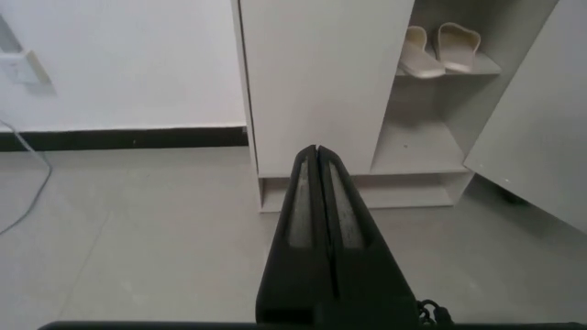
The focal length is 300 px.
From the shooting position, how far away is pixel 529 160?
637mm

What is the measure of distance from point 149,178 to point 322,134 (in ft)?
1.985

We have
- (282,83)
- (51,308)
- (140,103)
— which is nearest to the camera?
(282,83)

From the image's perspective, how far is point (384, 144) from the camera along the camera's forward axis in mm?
834

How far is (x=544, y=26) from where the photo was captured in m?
0.530

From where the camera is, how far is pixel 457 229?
83.7 cm

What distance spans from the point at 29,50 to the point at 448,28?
3.504ft

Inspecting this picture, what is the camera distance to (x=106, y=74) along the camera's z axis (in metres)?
0.859

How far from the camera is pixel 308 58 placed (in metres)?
0.533

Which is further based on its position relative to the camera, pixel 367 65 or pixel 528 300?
pixel 528 300

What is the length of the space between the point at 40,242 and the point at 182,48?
64.3 centimetres

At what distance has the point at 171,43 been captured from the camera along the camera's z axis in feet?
2.651

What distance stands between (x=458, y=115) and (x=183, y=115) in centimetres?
82.0

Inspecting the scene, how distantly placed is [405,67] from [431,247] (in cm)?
47.6

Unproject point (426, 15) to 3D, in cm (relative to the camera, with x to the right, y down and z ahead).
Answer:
(35.5, -39.9, 77.6)

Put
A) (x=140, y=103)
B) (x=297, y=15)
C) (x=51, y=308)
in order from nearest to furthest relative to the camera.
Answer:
1. (x=297, y=15)
2. (x=51, y=308)
3. (x=140, y=103)

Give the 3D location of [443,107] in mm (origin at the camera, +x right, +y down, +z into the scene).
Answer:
(464, -184, 906)

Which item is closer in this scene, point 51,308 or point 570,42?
point 570,42

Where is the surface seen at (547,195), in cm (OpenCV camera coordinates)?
(54.5, 5.8, 63.0)

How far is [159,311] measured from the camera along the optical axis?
68.6cm

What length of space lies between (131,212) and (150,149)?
0.852 feet

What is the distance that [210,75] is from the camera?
0.877m
